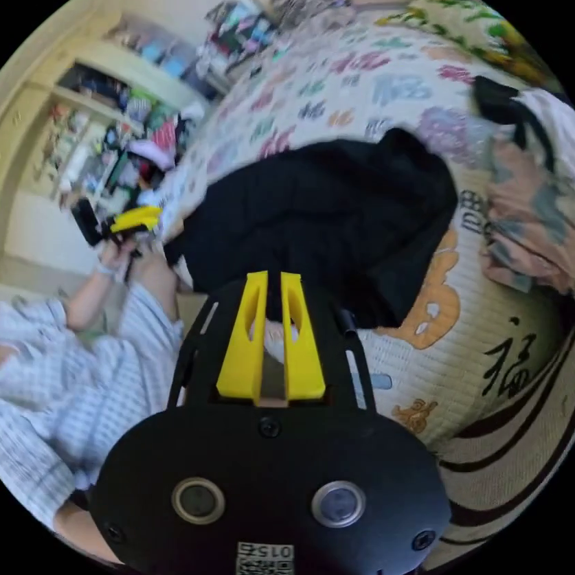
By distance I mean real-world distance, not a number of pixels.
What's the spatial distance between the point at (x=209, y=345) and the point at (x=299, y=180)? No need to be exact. Around 0.34m.
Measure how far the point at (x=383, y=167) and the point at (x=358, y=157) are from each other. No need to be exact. Around 0.05m.
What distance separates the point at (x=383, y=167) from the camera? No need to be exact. Around 0.23m.
